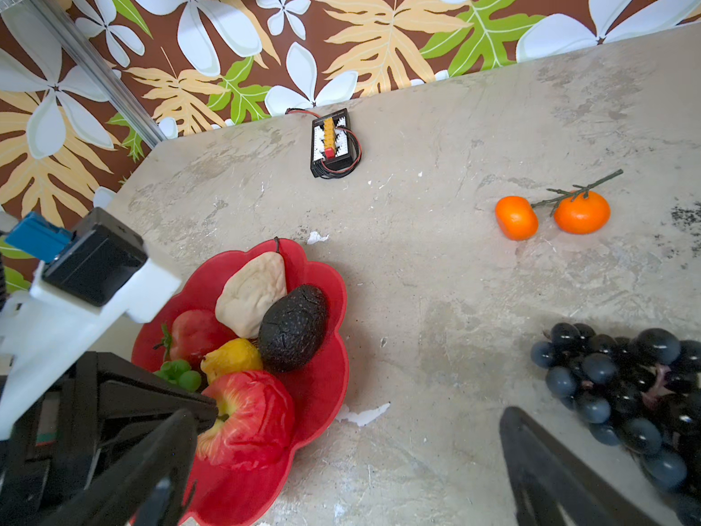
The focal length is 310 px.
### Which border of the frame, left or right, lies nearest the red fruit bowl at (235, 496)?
left

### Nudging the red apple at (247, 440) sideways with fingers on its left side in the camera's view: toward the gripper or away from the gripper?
toward the gripper

